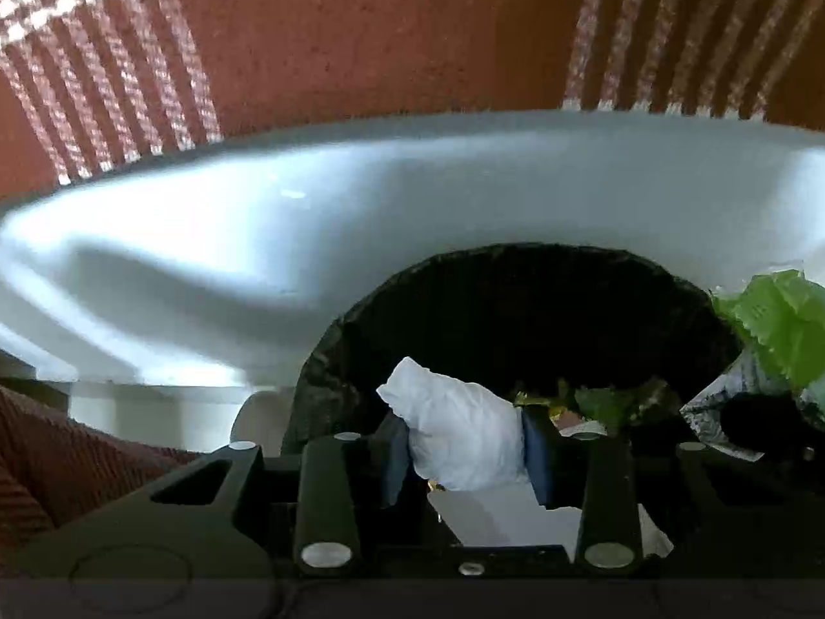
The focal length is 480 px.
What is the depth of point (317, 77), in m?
0.143
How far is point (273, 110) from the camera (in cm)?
15.2
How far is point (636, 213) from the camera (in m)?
0.315
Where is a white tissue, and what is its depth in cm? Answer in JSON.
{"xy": [465, 432], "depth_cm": 12.6}
